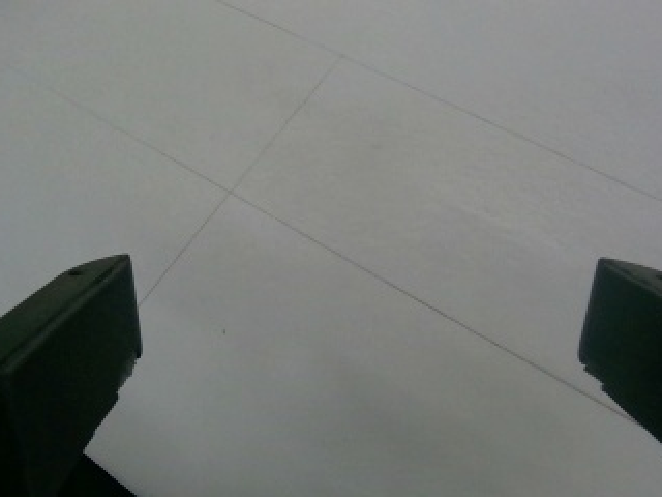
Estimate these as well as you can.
> How far apart, point to point, are the spot at pixel (507,423) and the spot at pixel (615,40) (cm)?
Roughly 19.9 cm.
> Quick one: how much further out is the spot at pixel (615,40) than the spot at pixel (272,203) (cm)?
Roughly 4.0 cm.
> quick q: the spot at pixel (445,189) under 10 cm from the cam?
No.
> Estimate depth: the spot at pixel (267,121). (in cm)
Roughly 20.7 cm.
> Relative to the camera, is the spot at pixel (507,423) farther off than the spot at pixel (166,69)?
No.
> depth of the spot at pixel (528,295)
(in cm)
Roughly 17.7 cm.
